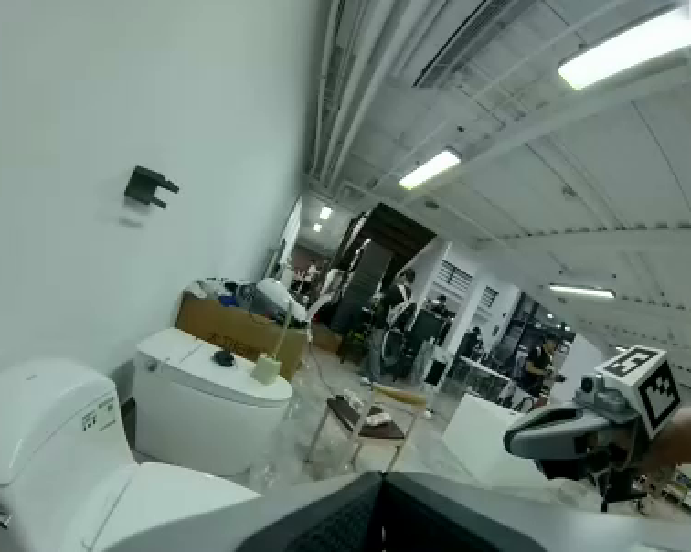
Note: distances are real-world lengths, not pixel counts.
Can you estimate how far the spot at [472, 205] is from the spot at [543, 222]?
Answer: My estimate is 104 centimeters.
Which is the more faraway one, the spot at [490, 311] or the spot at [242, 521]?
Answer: It would be the spot at [490, 311].
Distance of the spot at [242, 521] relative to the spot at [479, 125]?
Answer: Around 302 centimeters.
